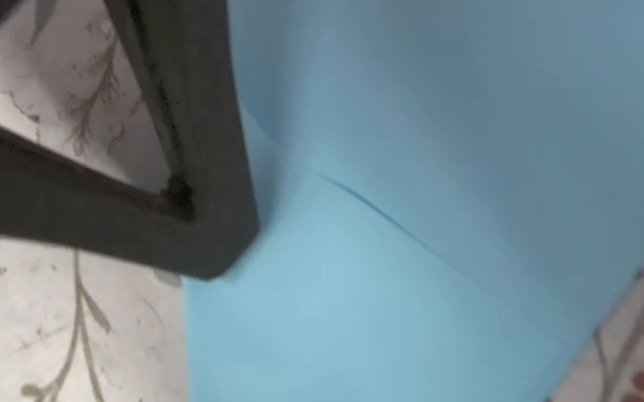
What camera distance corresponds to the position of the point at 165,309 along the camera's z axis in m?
0.10

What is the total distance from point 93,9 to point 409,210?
8.9 centimetres

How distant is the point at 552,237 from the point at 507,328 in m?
0.02

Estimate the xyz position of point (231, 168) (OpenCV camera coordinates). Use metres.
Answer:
(-0.016, -0.005, 0.092)

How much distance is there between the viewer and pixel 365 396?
0.10 metres

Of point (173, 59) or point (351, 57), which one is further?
point (351, 57)

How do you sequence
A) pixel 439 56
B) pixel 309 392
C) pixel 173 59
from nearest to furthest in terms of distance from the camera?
pixel 173 59 → pixel 309 392 → pixel 439 56

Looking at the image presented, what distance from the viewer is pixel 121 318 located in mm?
104

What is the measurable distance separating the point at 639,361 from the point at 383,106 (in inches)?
2.48

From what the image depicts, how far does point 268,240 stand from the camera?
109 mm

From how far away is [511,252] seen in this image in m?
0.11

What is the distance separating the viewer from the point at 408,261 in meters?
0.11

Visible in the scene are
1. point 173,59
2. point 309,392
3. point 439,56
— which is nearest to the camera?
point 173,59

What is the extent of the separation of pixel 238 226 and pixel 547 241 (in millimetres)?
58

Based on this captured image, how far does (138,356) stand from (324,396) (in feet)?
0.13

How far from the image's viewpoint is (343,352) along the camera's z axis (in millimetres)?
103

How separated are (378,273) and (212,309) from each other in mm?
34

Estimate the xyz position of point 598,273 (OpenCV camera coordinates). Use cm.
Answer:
(4.8, 1.3, 10.8)

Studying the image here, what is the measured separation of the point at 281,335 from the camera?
0.10 metres

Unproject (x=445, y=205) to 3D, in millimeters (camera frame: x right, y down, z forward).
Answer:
(23, 1, 112)

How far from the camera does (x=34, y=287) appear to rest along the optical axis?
0.347 ft

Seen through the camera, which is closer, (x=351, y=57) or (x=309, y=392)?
(x=309, y=392)
